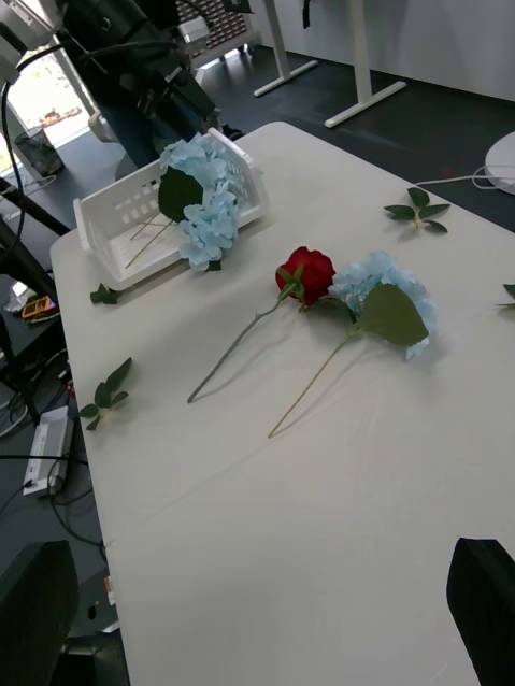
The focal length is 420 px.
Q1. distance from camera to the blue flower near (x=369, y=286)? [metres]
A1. 0.577 metres

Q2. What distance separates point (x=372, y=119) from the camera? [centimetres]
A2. 257.6 centimetres

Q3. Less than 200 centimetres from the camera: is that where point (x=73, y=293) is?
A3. Yes

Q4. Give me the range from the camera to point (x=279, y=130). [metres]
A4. 1.144 metres

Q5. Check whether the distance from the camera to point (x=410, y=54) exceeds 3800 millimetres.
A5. No

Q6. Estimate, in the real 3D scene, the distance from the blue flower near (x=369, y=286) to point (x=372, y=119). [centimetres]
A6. 244.1 centimetres

